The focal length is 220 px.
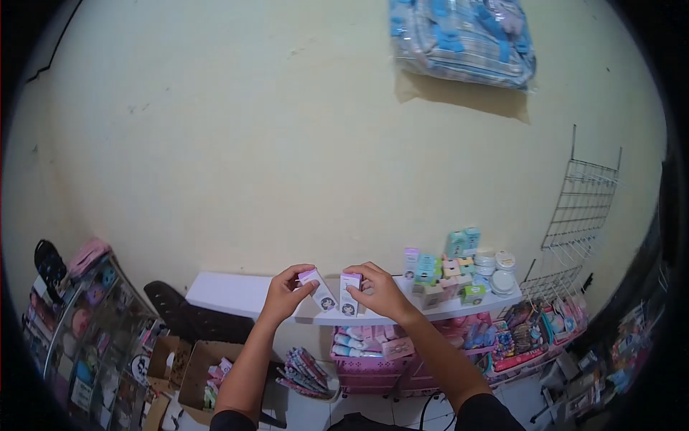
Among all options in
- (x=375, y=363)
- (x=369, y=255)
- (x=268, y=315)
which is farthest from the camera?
(x=375, y=363)

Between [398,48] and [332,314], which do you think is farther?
[332,314]

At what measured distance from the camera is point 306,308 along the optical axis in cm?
65.6

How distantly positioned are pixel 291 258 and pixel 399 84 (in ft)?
1.896

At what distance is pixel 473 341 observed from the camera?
1.897 feet

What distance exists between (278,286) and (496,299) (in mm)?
610

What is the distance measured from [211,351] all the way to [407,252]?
1.089 metres

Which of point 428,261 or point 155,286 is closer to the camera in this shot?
point 428,261

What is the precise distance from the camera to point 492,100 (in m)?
0.378

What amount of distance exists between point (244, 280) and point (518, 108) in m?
1.020

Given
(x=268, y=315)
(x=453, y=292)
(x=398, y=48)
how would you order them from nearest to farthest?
1. (x=398, y=48)
2. (x=268, y=315)
3. (x=453, y=292)

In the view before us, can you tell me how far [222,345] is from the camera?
87.8cm

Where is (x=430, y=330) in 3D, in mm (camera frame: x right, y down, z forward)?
(172, 227, 349)

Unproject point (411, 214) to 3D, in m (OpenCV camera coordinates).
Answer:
(0.206, 0.011, 0.612)

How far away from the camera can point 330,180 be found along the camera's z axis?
0.592 meters

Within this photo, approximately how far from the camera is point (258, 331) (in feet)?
1.181

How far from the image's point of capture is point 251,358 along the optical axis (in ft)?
1.062

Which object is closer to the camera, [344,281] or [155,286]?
[344,281]

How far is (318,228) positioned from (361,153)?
250mm

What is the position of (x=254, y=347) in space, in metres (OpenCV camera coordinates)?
(-0.160, 0.258, 0.337)

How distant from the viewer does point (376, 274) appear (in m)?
0.407

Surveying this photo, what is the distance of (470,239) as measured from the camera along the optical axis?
54.4 cm

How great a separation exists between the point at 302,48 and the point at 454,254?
25.75 inches
